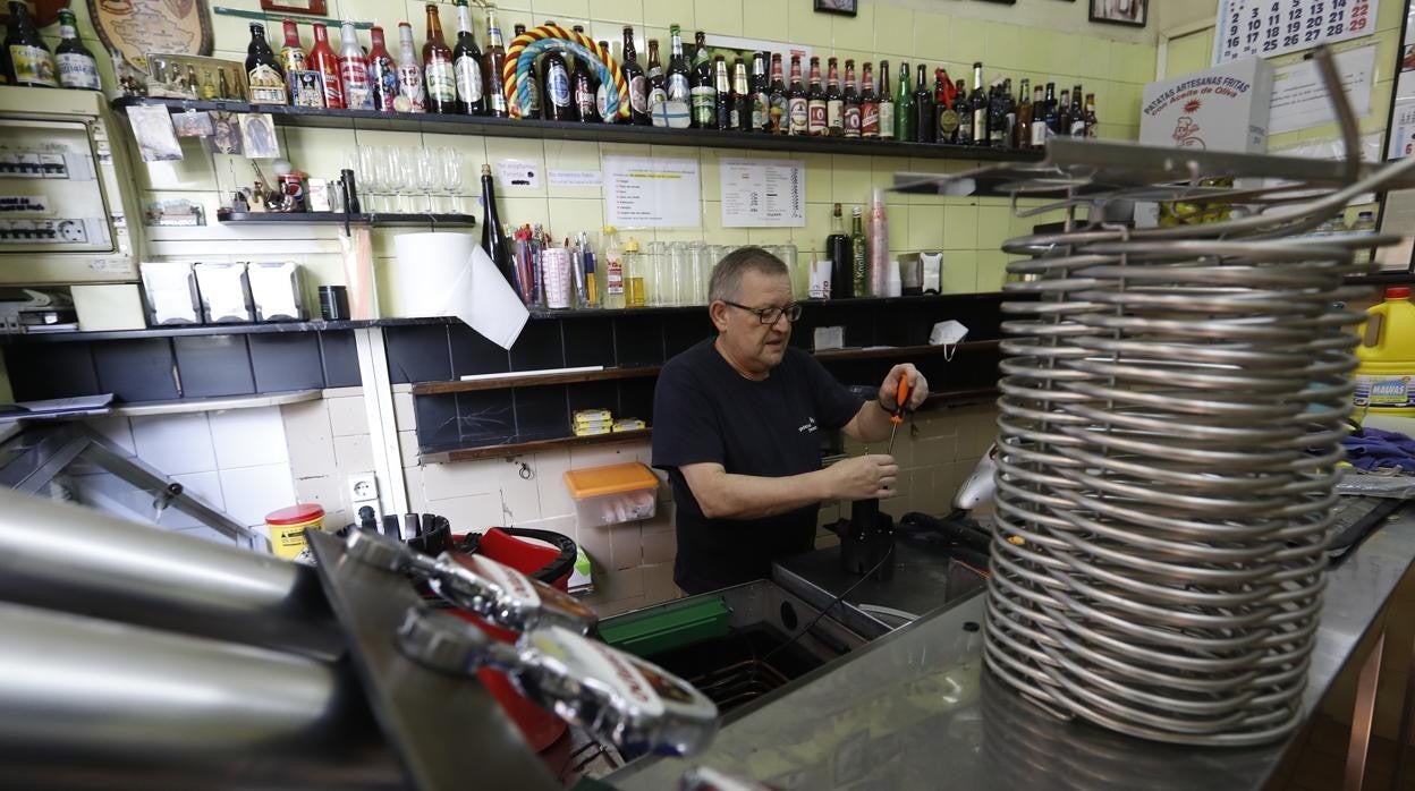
Is it the case that the spot at [51, 593] lies farther from the camera than the orange plastic container?
No
Given 0.9 meters, is the paper towel roll nearer the camera than that?
No
Say the depth of the paper menu on wall seen at [651, 193].
2.2 meters
Depth of the dark liquor bottle seen at [496, 67] from the viewer?
2.0 meters
Does the spot at [1186, 382] or the spot at [507, 241] sit farther from the camera?
The spot at [507, 241]
